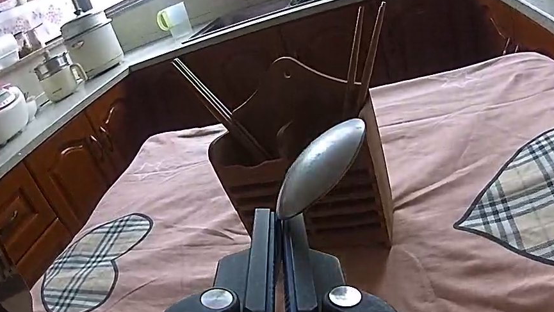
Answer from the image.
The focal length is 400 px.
<question>I need the width of the metal spoon at pixel (323, 163). I need it in meters. Leave out the unit.</question>
<answer>0.015</answer>
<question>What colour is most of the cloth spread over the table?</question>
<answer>Most of the cloth is a dusty pink.</answer>
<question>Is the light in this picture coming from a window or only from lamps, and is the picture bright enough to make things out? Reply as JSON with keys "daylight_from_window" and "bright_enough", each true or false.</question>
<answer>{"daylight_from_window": true, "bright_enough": true}</answer>
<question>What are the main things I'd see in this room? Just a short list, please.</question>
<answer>Spoon, gripper, utensil holder, chopsticks, tablecloth, cabinets, countertop appliances</answer>
